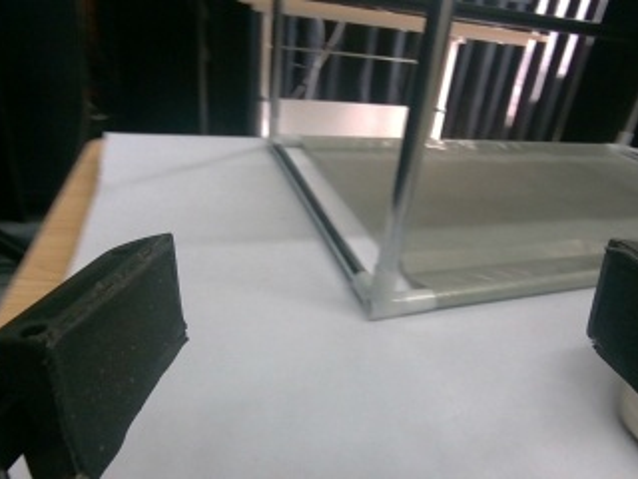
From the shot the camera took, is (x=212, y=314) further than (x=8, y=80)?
No

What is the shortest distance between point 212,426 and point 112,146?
32.1 centimetres

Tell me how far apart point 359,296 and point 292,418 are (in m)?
0.08

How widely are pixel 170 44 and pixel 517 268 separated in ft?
5.18

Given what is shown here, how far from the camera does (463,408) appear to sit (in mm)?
166

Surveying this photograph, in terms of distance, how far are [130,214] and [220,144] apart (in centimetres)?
17.0

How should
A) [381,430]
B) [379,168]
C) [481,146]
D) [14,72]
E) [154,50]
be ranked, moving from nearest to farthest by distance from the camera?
[381,430] → [379,168] → [481,146] → [14,72] → [154,50]

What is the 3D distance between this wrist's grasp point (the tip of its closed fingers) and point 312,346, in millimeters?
90

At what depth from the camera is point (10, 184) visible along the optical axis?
121.8 cm

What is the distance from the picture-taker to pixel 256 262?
0.25 meters

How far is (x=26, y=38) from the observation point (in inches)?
44.51

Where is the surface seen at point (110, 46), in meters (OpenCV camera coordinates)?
(-0.701, -0.650, 1.497)

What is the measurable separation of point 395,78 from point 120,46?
1112 mm

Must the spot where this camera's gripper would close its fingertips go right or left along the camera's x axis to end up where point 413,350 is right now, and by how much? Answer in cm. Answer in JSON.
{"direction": "right", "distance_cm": 2.6}

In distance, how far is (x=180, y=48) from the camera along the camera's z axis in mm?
1539

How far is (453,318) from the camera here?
0.21 m

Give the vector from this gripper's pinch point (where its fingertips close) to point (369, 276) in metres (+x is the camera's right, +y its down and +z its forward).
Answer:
(0.011, 0.012, 0.121)

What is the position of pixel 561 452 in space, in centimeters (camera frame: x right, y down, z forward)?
(8.8, 7.7, 15.1)

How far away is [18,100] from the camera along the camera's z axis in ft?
3.88

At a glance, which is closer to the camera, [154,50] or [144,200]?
[144,200]

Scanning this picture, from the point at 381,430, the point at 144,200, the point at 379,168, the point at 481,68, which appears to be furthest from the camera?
the point at 481,68

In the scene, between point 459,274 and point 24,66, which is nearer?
point 459,274

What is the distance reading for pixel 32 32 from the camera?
3.705ft

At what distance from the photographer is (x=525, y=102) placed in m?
1.77

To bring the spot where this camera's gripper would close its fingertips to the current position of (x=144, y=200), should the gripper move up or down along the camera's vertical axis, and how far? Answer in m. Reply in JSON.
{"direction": "up", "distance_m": 0.034}

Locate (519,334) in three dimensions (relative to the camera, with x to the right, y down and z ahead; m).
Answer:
(0.098, 0.047, 0.206)

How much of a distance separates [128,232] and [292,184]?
0.14 metres
